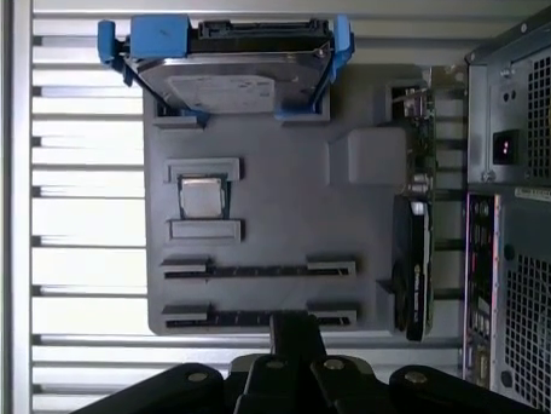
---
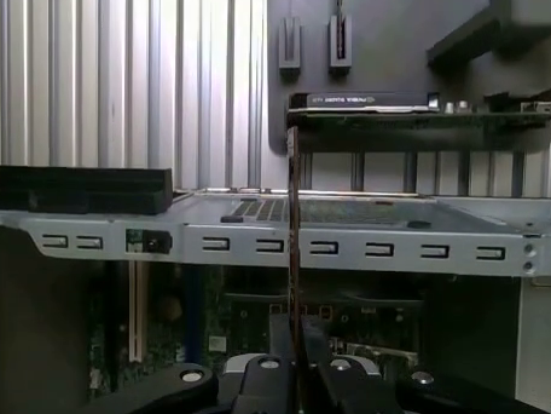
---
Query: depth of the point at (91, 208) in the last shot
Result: 215 mm.
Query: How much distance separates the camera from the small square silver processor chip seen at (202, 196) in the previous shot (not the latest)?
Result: It's about 361 mm away.
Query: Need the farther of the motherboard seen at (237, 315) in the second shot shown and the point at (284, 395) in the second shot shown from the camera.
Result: The motherboard seen at (237, 315) in the second shot shown is the more distant one.
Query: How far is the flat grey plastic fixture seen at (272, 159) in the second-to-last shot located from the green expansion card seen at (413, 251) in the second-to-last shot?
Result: 127 mm or so.
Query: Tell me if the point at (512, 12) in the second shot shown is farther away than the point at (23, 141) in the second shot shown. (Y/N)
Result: N
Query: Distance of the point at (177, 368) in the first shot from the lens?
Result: Around 112 mm.
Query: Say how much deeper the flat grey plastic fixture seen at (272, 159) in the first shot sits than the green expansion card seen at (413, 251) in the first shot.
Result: 65 mm.
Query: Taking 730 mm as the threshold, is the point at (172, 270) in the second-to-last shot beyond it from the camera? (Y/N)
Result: N
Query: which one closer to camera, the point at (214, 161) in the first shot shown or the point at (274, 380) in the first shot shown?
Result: Looks like the point at (274, 380) in the first shot shown.
